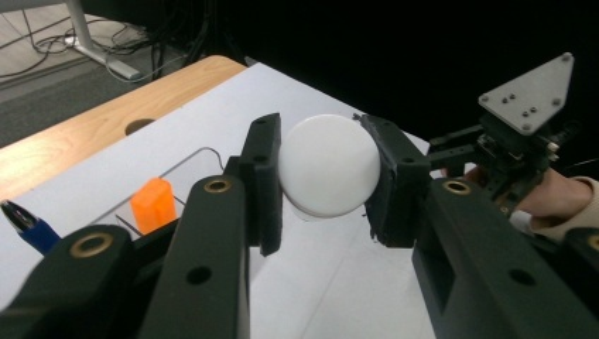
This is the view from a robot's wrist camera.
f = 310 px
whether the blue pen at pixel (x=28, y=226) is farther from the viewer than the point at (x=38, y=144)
no
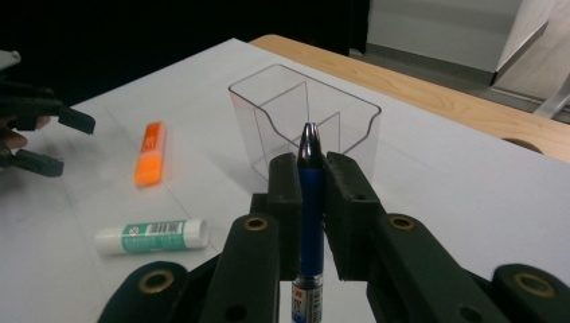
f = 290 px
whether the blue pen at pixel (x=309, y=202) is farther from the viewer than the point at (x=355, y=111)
no
